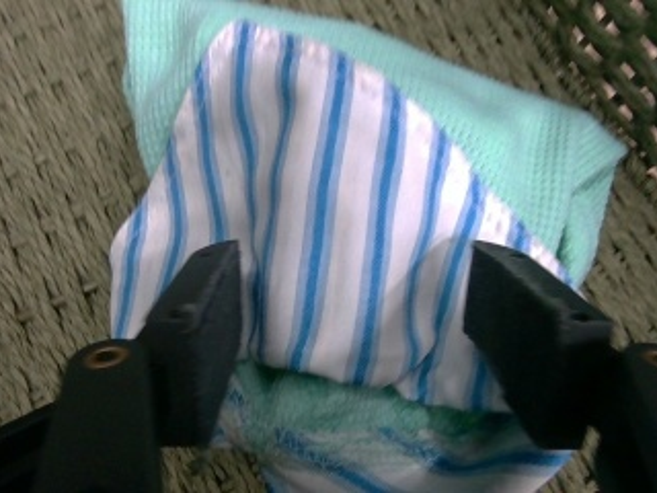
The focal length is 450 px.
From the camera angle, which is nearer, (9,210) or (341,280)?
(341,280)

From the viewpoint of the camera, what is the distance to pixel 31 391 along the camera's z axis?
13.6 centimetres

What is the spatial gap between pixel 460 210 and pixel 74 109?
13.9 centimetres

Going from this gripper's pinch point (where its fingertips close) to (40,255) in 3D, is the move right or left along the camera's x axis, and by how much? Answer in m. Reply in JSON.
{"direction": "left", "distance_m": 0.102}

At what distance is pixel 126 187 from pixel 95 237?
2.0 centimetres

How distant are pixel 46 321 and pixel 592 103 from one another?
0.675 ft

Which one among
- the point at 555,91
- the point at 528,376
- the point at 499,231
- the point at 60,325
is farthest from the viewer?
the point at 555,91

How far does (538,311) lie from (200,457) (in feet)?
0.366

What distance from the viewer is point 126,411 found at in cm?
5.4

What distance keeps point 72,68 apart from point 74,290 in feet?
0.267

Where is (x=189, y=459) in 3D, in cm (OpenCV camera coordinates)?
(-4.3, 6.6, 13.6)

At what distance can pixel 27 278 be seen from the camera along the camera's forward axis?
0.467 ft

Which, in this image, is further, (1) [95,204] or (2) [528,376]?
(1) [95,204]

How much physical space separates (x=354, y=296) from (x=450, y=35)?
0.128 meters

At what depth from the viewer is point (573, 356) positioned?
6.9 centimetres

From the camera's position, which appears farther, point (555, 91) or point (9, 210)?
point (555, 91)

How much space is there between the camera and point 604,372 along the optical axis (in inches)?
2.73

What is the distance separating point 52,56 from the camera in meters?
0.160

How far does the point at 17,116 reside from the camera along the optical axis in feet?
0.504

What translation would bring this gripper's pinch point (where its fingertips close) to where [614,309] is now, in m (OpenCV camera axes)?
(0.092, 0.014, 0.041)

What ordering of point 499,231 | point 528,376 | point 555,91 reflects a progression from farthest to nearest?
point 555,91
point 499,231
point 528,376

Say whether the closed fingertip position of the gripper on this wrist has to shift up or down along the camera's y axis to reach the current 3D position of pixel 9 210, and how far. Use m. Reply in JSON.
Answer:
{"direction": "up", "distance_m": 0.020}

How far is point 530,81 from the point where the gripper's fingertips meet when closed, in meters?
0.114

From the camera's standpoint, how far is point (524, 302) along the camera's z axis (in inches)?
3.07

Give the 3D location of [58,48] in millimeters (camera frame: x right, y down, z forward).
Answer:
(-99, -73, 160)

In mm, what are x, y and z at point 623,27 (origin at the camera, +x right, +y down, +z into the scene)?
(94, -70, 143)

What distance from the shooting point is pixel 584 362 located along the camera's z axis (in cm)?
6.9
